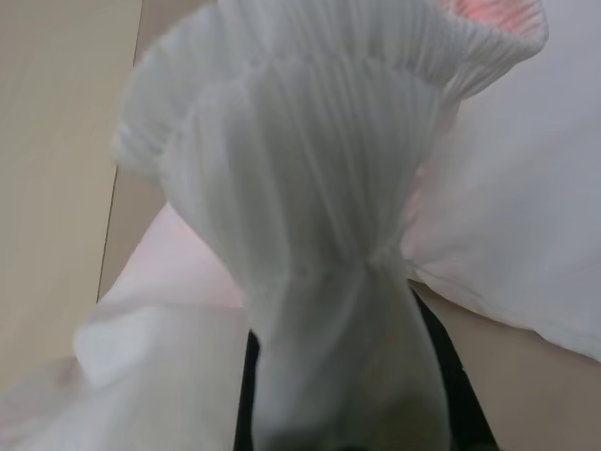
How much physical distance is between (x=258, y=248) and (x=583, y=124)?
0.524 ft

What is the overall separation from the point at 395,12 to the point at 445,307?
117 mm

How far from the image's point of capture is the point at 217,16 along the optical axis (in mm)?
86

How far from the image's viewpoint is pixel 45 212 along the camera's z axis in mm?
266

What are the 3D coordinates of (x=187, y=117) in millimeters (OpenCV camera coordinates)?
(-25, -24, 85)

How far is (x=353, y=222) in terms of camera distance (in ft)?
0.285

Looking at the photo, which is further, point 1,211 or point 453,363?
point 1,211

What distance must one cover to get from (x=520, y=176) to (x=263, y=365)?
0.462ft

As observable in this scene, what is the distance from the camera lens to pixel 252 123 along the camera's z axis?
0.257 ft

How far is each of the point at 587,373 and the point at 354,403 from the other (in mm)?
113

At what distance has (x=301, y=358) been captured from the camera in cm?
7.5

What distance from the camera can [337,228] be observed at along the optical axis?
0.278ft

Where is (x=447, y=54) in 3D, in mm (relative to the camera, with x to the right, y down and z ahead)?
(33, -39, 89)

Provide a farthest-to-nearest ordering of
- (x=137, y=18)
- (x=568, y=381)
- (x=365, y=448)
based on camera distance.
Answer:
(x=137, y=18) → (x=568, y=381) → (x=365, y=448)

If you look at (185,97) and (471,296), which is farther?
(471,296)

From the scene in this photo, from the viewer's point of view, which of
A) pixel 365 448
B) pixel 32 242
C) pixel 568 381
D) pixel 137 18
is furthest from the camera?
pixel 137 18

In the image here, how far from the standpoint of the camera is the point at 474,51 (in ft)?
0.305

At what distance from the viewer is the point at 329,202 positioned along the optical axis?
0.083 metres

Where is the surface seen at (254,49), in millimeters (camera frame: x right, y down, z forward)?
(-10, -37, 81)

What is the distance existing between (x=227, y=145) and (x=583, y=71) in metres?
0.174

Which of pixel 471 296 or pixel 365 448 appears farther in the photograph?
pixel 471 296

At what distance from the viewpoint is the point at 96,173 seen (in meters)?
0.263
